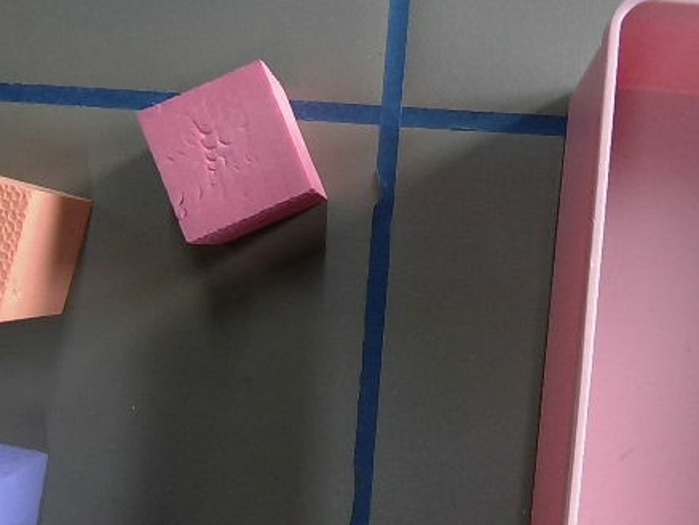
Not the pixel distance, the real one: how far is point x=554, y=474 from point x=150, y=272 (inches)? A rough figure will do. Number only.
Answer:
9
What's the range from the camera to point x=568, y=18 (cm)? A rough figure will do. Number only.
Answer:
36
